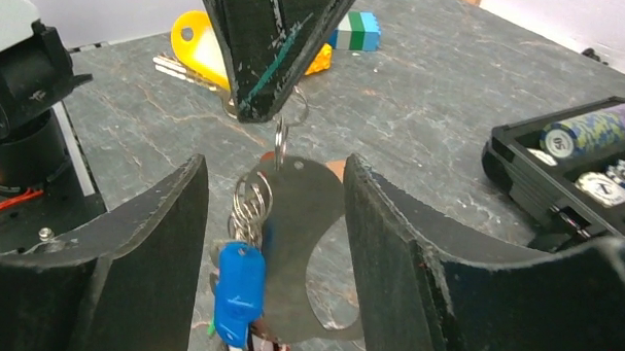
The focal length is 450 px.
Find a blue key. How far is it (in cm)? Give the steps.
Pixel: (238, 289)
Endpoints: (215, 292), (263, 297)
Size in the image = sqrt((263 - 215)^2 + (297 - 292)^2) = 48 px
True size: about 2.4 cm
Depth = focal length * true size / size in the image = 450 * 2.4 / 48 = 22.5 cm
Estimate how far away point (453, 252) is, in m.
0.070
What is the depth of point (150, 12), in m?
0.715
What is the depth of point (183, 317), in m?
0.110
